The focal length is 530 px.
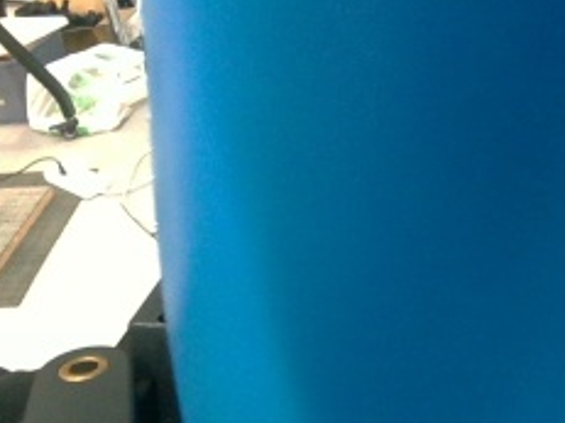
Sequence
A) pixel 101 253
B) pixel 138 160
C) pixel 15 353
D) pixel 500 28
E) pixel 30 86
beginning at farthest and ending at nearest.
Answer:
pixel 30 86 > pixel 138 160 > pixel 101 253 > pixel 15 353 > pixel 500 28

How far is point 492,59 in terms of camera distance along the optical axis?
0.134 ft

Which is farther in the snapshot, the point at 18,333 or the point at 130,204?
the point at 130,204

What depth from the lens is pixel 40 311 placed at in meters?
1.322

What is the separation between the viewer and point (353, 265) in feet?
0.159

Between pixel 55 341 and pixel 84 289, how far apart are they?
0.168 metres

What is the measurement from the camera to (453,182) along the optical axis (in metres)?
0.044

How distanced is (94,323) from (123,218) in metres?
0.437

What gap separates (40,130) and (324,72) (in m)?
2.419

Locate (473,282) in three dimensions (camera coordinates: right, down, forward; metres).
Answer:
(0.017, 0.006, 0.047)

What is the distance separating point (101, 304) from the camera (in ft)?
4.334

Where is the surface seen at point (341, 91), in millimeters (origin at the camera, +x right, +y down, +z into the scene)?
(5, -10, 44)

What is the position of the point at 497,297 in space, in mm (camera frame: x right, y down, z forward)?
(20, 8, 47)

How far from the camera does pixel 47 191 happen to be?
5.848ft

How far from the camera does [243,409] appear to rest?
0.059 m

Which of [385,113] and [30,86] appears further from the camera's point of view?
[30,86]

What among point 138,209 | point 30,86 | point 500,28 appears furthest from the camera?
point 30,86

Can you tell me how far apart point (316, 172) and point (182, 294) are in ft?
0.078

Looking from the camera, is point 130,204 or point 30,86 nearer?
point 130,204

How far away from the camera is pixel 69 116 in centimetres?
217.6

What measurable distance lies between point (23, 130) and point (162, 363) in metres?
2.420

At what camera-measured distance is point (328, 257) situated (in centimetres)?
4.9

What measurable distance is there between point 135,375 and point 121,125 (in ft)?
7.332
